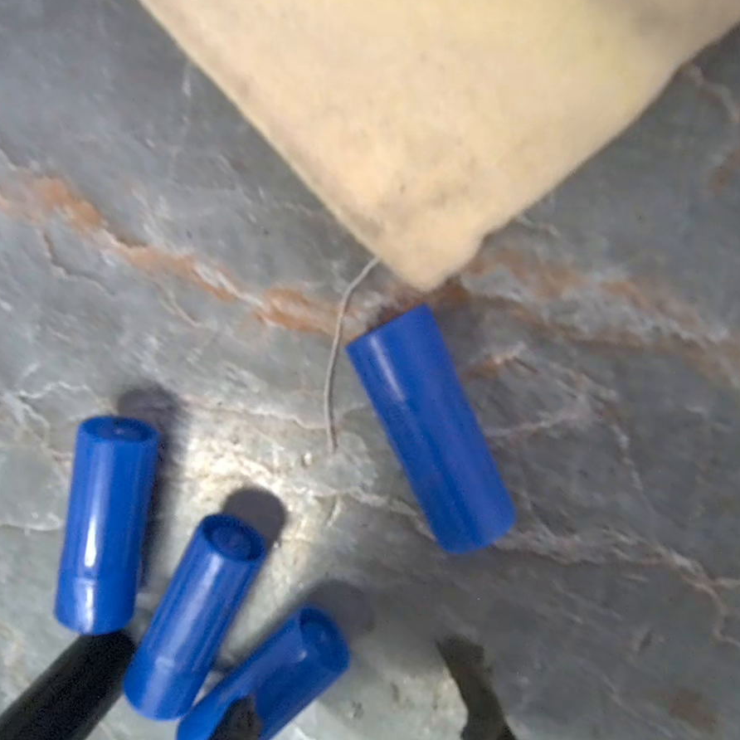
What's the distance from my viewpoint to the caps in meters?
About 0.095 m
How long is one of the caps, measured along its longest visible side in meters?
About 0.037 m
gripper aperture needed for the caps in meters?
About 0.013 m
